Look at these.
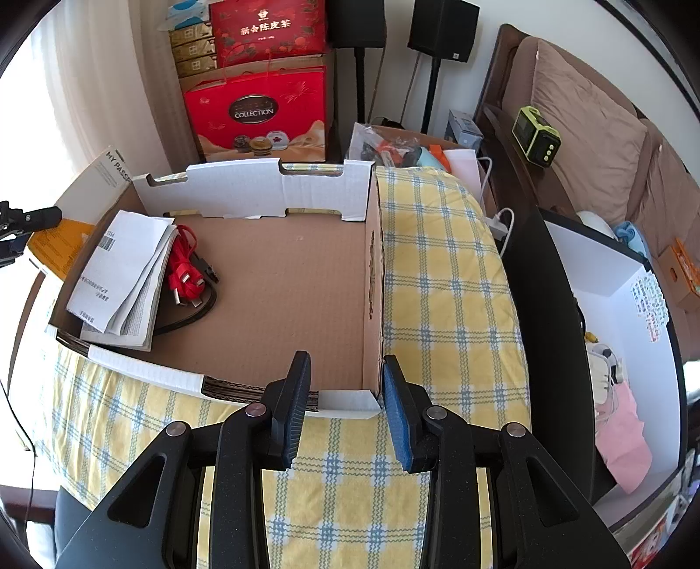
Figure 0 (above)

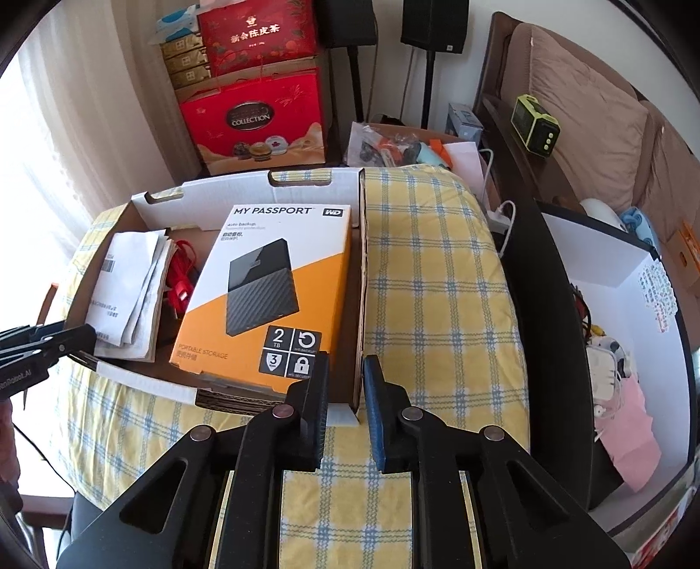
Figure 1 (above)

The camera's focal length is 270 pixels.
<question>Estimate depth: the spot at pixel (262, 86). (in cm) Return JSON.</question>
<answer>{"answer_cm": 42.8}</answer>
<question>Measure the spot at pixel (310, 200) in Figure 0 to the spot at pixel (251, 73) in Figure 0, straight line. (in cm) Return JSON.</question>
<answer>{"answer_cm": 50.1}</answer>
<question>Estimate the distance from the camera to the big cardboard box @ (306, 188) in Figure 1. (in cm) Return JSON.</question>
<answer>{"answer_cm": 21.0}</answer>
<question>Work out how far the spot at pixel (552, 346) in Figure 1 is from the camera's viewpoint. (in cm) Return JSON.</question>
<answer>{"answer_cm": 17.3}</answer>
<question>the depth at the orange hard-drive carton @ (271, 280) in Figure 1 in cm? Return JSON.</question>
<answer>{"answer_cm": 16.6}</answer>
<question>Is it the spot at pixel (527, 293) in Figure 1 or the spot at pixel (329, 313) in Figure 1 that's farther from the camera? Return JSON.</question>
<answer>{"answer": "spot at pixel (527, 293) in Figure 1"}</answer>
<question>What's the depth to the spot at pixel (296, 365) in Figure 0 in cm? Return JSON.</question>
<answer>{"answer_cm": 10.5}</answer>
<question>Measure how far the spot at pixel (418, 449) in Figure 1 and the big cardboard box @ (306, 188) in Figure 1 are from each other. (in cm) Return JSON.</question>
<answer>{"answer_cm": 20.1}</answer>
